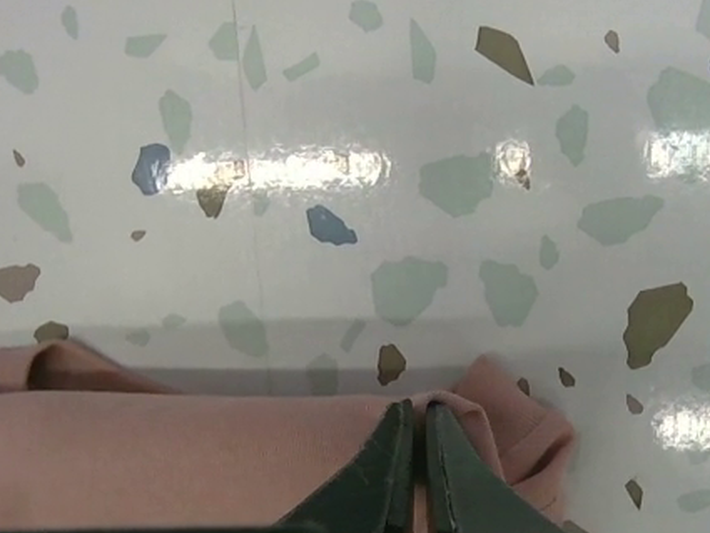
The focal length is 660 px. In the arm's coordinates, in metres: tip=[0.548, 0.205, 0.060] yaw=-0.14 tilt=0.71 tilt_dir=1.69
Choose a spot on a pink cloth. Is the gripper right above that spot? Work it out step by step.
Pink cloth: at (72, 443)
Going straight down, the gripper lands at: (451, 378)
Offset right in the image ≈ -0.099 m
Offset up in the image ≈ -0.015 m
Image right, in the arm's axes = (cos(yaw), sin(yaw)) = (cos(-0.14), sin(-0.14)) = (0.990, -0.140)
Image up, in the arm's axes = (-sin(yaw), cos(yaw)) = (0.140, 0.990)
Move = offset right × image right + offset up × image up = -0.099 × (0.990, -0.140) + (-0.015) × (0.140, 0.990) = (-0.100, -0.001) m
Goal = tip + move = (0.548, 0.205) + (-0.100, -0.001) = (0.448, 0.204) m
Distance to move = √((-0.100)² + (-0.001)²) = 0.100 m
Lined up (within 0.02 m)? 0.100 ≥ 0.02, so no
